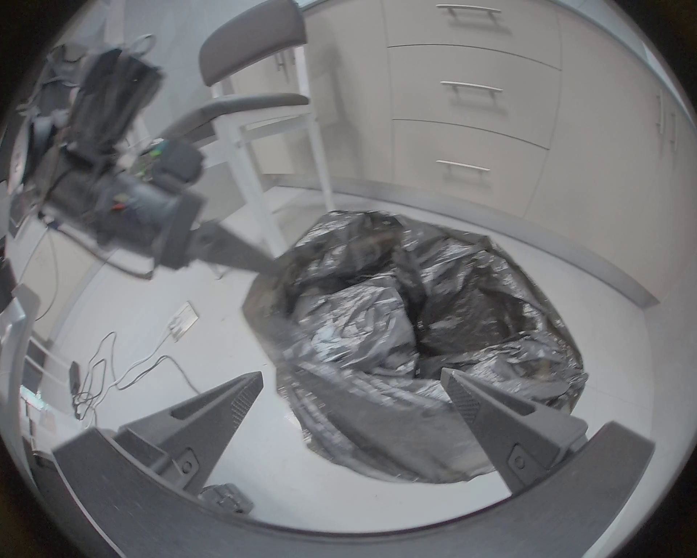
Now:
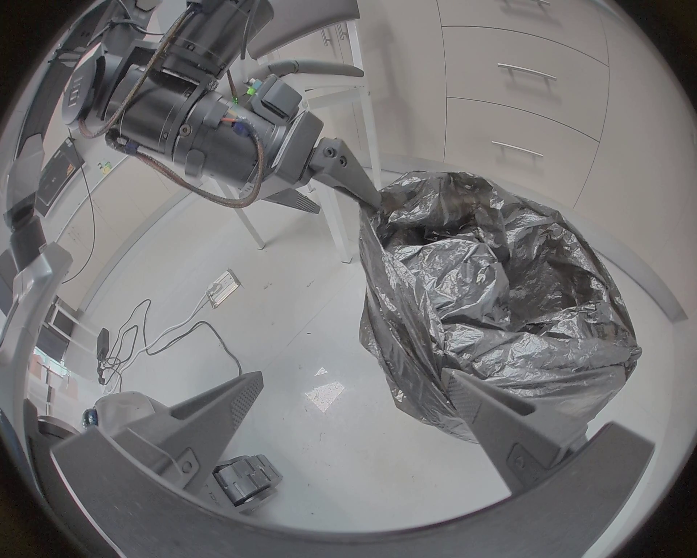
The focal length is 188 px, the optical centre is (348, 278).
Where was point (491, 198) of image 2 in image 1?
[403, 238]
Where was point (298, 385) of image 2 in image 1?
[258, 416]
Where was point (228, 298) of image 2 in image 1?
[189, 331]
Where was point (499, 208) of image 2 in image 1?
[411, 249]
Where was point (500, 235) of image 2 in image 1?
[414, 275]
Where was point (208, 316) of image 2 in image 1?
[170, 350]
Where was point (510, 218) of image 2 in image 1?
[429, 253]
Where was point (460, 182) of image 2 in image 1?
[378, 219]
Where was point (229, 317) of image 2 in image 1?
[190, 351]
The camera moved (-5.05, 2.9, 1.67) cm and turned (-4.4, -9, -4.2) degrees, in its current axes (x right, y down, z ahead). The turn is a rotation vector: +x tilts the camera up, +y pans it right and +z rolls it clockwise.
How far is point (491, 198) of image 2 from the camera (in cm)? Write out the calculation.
Same point in image 1: (403, 238)
Lens distortion: too large to triangulate
Estimated depth ≈ 14.2 cm
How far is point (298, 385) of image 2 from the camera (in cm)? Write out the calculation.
Same point in image 1: (258, 416)
Lens distortion: too large to triangulate
Estimated depth ≈ 33.2 cm
